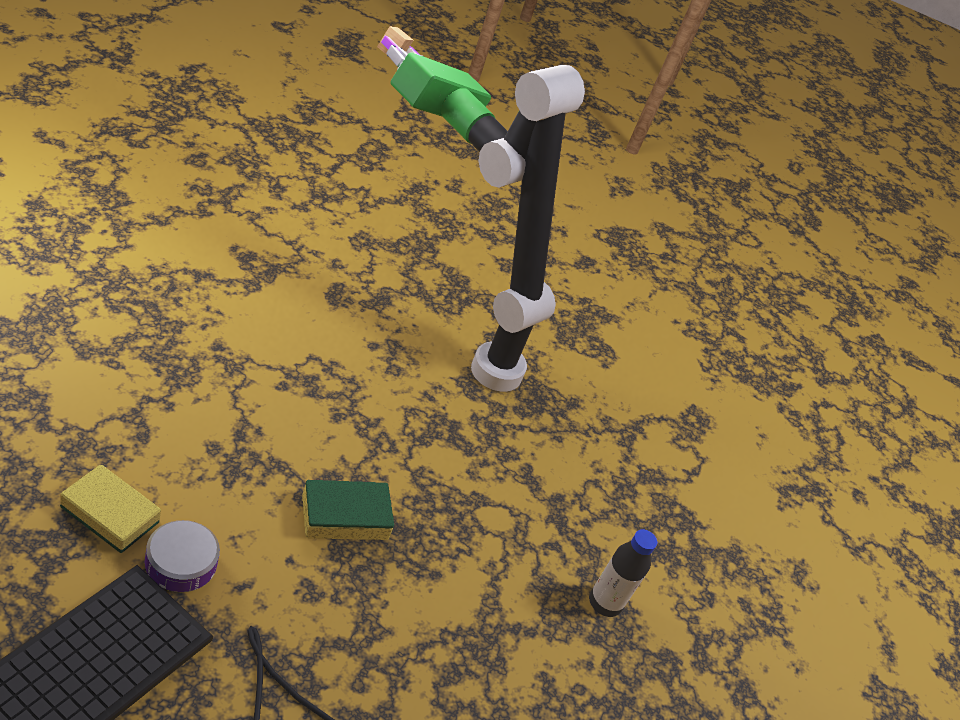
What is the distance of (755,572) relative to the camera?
5.152 feet

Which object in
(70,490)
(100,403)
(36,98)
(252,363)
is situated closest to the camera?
(70,490)

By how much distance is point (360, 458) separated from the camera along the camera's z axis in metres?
1.51

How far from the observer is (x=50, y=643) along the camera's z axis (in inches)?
46.47

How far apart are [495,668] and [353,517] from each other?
0.856ft

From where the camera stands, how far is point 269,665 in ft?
4.09

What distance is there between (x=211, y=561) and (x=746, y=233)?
1.37m

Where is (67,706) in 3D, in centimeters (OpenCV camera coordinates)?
(-43.2, 36.3, 113.7)

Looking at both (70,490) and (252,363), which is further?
(252,363)

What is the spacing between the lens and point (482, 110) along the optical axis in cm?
153.0

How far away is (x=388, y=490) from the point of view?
1444 mm

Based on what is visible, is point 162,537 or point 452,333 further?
point 452,333

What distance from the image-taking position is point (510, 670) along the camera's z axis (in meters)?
1.34

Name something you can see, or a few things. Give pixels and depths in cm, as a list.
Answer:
- can [182,556]: 128.2 cm
- bottle [623,574]: 137.9 cm

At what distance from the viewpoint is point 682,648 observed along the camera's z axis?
1437 millimetres

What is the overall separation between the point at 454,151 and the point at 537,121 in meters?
0.71

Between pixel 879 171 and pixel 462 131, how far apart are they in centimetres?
145.8

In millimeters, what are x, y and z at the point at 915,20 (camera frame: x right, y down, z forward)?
(1380, -1076, 3437)
